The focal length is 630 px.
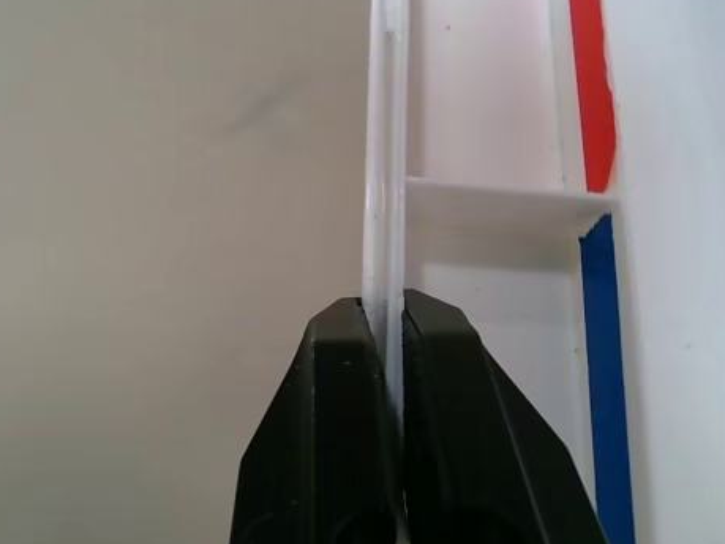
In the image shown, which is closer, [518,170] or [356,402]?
[356,402]

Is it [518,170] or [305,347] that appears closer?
[305,347]

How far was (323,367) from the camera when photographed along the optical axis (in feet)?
0.236

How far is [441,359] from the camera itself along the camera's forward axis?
2.90 inches

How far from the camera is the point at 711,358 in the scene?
4.42 inches

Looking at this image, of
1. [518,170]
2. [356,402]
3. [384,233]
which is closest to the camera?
[356,402]

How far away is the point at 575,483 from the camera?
0.065 meters

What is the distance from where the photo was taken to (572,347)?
4.49 inches

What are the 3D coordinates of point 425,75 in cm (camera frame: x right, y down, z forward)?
(1.3, -4.1, 12.9)

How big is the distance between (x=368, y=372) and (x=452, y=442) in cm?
1.2

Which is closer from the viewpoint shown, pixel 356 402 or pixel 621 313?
pixel 356 402

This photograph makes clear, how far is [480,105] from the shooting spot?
0.129m

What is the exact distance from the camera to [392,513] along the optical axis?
61 mm

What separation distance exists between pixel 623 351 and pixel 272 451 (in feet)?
0.240

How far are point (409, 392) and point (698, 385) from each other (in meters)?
0.064

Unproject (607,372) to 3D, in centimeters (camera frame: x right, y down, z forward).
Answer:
(4.3, 1.8, 11.2)

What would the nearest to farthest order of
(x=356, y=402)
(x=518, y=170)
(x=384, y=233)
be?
1. (x=356, y=402)
2. (x=384, y=233)
3. (x=518, y=170)

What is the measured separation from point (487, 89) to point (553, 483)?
0.089m

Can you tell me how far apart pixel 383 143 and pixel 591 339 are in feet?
0.171

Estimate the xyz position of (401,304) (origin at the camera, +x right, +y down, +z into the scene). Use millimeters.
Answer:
(5, 4, 87)

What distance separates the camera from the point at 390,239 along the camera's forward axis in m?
0.091

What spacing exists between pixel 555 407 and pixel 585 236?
0.033 m

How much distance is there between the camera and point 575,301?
0.116 m
